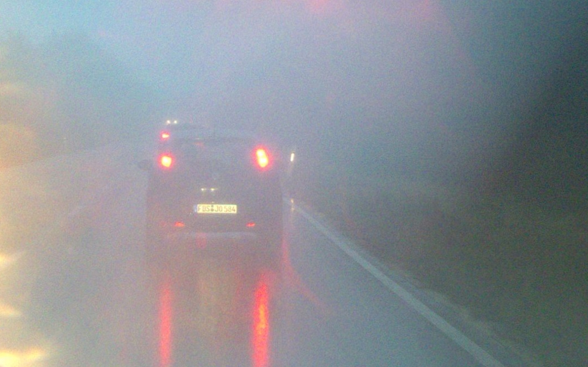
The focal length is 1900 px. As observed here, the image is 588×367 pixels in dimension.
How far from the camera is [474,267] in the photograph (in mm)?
19091

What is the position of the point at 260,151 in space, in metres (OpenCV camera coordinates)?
(-0.39, -0.37, 22.06)

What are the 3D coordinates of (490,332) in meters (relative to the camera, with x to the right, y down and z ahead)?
(1.46, 1.10, 14.21)

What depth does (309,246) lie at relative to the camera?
22.0 metres

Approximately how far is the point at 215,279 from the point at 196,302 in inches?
13.5

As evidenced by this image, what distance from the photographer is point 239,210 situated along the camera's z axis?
2205 centimetres

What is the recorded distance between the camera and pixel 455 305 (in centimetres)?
1639

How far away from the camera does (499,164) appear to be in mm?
40164

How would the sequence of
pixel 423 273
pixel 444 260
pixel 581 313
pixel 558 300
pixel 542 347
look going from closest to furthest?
pixel 542 347 → pixel 581 313 → pixel 558 300 → pixel 423 273 → pixel 444 260

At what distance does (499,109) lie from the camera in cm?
4118

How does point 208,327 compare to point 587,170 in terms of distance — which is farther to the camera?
point 587,170

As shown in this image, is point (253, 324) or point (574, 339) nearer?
point (574, 339)

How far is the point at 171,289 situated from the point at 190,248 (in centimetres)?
53

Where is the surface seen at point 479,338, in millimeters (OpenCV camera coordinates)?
(1299, 1078, 13365)

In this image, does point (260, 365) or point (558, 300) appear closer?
point (558, 300)

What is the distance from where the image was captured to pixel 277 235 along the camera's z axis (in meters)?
22.1

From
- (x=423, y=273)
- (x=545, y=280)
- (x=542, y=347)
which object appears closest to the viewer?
(x=542, y=347)

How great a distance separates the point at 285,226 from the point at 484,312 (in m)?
6.84

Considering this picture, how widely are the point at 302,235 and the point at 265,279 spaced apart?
0.68 meters

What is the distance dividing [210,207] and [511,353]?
31.9ft

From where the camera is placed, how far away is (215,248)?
22.0 metres

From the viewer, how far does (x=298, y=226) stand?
22.1 metres

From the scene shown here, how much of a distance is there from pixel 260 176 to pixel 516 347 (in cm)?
897
